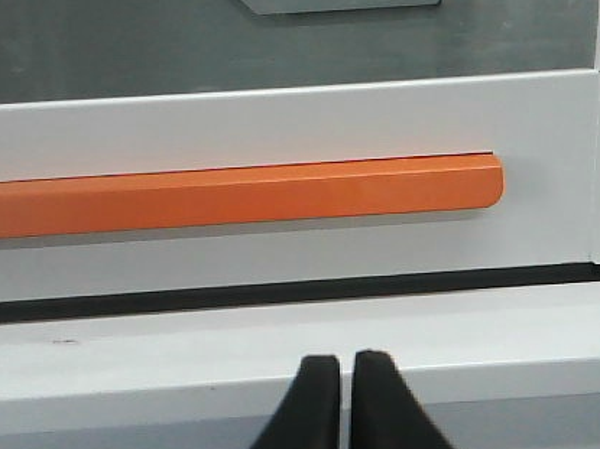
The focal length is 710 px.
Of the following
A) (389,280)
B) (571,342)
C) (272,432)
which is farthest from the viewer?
(389,280)

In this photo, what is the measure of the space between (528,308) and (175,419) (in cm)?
18.6

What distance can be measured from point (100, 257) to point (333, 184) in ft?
0.423

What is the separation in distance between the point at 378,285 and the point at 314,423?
0.306 meters

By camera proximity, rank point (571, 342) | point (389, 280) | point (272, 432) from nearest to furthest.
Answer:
1. point (272, 432)
2. point (571, 342)
3. point (389, 280)

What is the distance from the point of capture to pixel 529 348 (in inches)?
13.36

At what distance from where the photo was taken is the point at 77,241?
14.79 inches

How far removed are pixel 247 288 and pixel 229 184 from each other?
75 mm

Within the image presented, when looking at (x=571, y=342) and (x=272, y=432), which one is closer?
(x=272, y=432)

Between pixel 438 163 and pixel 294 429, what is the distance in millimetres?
280

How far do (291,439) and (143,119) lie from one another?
293 millimetres

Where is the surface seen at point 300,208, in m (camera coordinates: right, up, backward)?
(0.001, 0.008, -0.355)

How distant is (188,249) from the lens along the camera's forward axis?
0.379 meters

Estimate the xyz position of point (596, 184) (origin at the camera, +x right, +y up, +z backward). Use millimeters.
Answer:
(155, 21, -366)

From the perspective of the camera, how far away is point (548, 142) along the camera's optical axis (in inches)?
14.17

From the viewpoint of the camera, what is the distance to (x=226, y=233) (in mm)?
374

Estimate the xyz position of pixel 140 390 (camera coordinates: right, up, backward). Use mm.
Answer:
(-73, -78, -341)

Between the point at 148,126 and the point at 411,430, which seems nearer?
the point at 411,430

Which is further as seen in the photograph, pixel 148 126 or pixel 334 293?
pixel 334 293

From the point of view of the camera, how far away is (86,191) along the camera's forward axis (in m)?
0.352

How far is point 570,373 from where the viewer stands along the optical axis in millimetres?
335

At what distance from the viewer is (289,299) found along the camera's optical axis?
409 mm

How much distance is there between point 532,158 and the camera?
0.362m
